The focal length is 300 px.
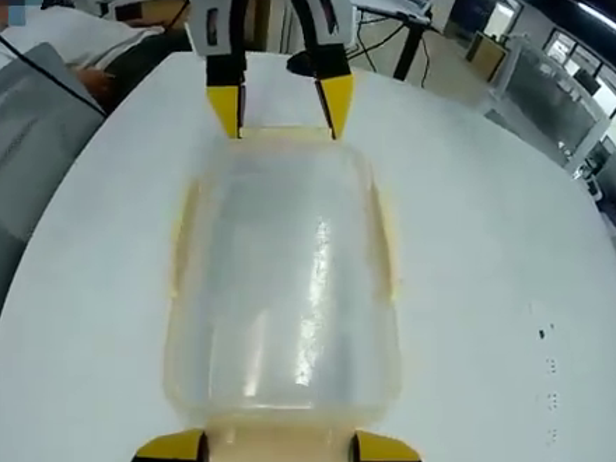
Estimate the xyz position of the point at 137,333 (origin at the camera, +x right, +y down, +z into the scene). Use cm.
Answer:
(-12.8, 7.4, 18.6)

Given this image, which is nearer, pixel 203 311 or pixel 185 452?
pixel 185 452

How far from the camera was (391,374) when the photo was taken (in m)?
0.20

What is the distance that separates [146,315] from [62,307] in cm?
8.6

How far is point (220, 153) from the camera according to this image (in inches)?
11.85

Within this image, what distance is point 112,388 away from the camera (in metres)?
0.16

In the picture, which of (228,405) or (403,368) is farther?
(403,368)

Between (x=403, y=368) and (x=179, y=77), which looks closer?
(x=403, y=368)

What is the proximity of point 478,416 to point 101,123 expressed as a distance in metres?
0.57

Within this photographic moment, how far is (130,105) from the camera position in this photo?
35.5 centimetres

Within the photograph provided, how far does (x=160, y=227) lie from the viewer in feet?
0.80

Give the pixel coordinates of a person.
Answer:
[76, 37]

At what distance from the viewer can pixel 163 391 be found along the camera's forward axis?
16.6 cm

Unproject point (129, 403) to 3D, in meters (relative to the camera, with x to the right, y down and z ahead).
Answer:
(-0.126, 0.119, 0.154)

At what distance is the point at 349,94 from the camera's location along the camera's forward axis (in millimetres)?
177

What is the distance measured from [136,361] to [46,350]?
9.1 cm

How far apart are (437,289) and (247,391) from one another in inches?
7.81

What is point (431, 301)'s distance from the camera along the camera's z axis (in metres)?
0.25
